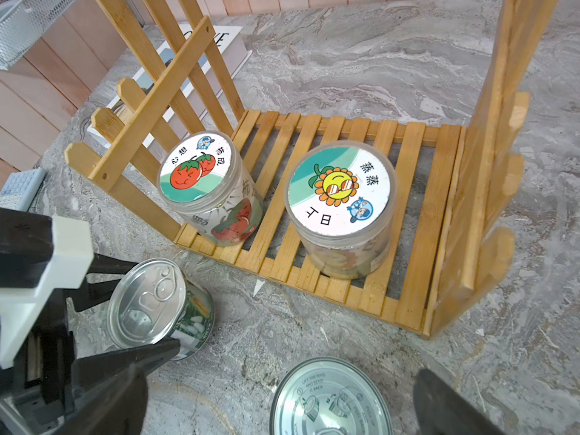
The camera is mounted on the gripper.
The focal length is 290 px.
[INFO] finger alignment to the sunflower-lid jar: 0.04 metres right and 0.01 metres up
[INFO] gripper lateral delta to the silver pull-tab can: 0.10 metres left
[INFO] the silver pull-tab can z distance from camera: 0.25 metres
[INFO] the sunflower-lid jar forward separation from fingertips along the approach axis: 0.13 metres
